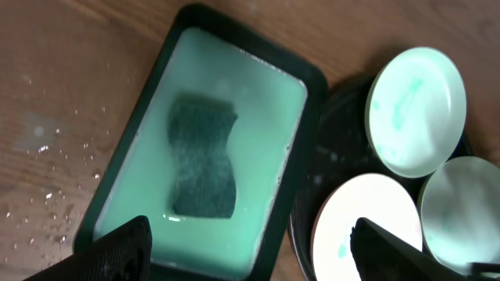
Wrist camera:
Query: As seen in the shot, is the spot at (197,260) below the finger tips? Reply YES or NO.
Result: YES
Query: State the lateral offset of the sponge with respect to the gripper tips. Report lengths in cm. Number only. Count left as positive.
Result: 5.0
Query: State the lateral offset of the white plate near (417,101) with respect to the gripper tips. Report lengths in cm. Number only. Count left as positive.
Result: -25.1
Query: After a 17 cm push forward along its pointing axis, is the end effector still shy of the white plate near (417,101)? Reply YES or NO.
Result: YES
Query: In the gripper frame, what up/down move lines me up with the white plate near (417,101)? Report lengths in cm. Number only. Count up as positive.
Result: -4.1
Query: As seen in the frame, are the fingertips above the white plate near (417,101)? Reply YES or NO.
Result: NO
